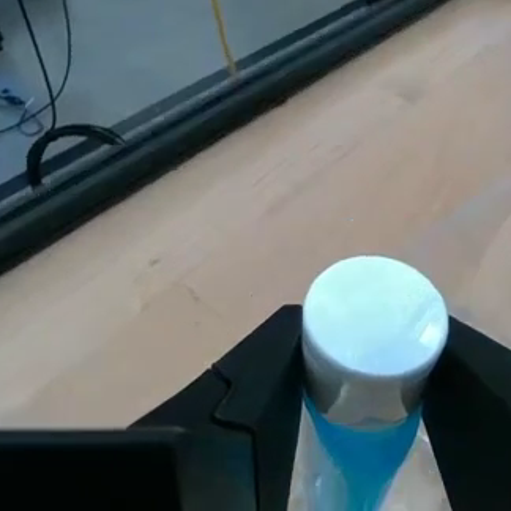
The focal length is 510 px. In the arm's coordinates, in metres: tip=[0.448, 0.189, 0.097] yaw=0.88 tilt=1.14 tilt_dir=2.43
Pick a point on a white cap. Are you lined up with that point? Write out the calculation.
White cap: pixel (374, 308)
Where the gripper would land if it went straight down: (354, 321)
Gap right in the picture ~ 0.000 m
Gap up in the picture ~ -0.011 m, after correcting for the viewing angle (in raw pixels, the point is above the landing spot)
Picture right, in the arm's axes = (cos(yaw), sin(yaw)) = (cos(0.88), sin(0.88)) = (0.637, 0.771)
Picture up, in the arm's axes = (-sin(yaw), cos(yaw)) = (-0.771, 0.637)
Move = gap right * picture right + gap up * picture up = 0.000 * (0.637, 0.771) + (-0.011) * (-0.771, 0.637) = (0.008, -0.007) m
Target = tip + move = (0.448, 0.189) + (0.008, -0.007) = (0.456, 0.182) m
Length of the move = sqrt(0.008**2 + (-0.007)**2) = 0.011 m
Lined up (within 0.02 m)? 0.011 < 0.02, so yes
